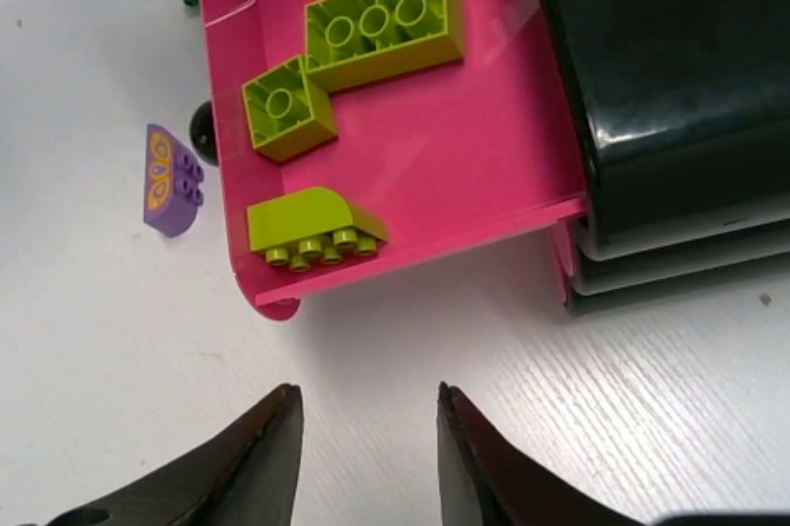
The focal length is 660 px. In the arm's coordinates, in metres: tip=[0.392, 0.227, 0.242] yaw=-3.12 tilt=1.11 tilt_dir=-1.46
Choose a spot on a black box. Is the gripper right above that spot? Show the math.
Black box: pixel (730, 54)
Where the gripper would land: (456, 441)
Error right in the picture ≈ 0.097 m
Error up in the picture ≈ 0.101 m
Picture right, in the arm's axes = (cos(yaw), sin(yaw)) = (cos(-3.12), sin(-3.12)) = (-1.000, -0.022)
Picture up, in the arm's axes = (-sin(yaw), cos(yaw)) = (0.022, -1.000)
Move = error right × picture right + error up × picture up = 0.097 × (-1.000, -0.022) + 0.101 × (0.022, -1.000) = (-0.095, -0.103) m
Goal = tip + move = (0.392, 0.227) + (-0.095, -0.103) = (0.297, 0.124) m
Distance to move = √((-0.095)² + (-0.103)²) = 0.140 m
Lined up (within 0.02 m)? 0.140 ≥ 0.02, so no
